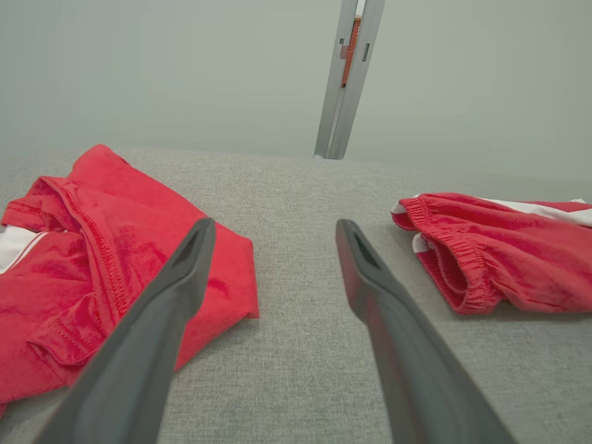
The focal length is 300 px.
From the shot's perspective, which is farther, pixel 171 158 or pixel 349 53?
pixel 349 53

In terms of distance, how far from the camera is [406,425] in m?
0.06

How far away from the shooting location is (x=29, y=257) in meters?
0.17

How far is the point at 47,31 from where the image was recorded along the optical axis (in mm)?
523

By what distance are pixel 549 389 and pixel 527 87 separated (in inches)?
30.14

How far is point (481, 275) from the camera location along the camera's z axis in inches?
8.59

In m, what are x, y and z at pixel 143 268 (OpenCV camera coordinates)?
(-0.094, 0.029, 0.179)

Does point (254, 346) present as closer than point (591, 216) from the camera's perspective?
Yes

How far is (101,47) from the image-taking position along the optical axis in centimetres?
55.7

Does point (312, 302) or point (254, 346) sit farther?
point (312, 302)

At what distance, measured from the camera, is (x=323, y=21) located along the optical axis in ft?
1.94

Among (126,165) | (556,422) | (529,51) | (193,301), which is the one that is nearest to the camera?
(193,301)

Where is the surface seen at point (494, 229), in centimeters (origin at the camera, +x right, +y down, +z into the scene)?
(16.3, 0.5, 26.1)

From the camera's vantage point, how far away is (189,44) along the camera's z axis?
1.900ft

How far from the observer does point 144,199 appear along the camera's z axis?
23.7 cm

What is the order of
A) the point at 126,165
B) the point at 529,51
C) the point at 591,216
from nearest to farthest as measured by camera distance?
the point at 126,165 → the point at 591,216 → the point at 529,51

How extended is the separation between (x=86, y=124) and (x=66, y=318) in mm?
670

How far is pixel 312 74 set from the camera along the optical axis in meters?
0.65

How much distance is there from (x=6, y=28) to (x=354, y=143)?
78.2 cm

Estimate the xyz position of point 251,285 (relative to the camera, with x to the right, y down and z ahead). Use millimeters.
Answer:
(-29, 41, 196)

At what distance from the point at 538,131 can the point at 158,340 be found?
100.6cm

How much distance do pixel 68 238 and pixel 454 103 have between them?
802 millimetres

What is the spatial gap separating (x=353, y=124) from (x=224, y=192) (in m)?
0.50
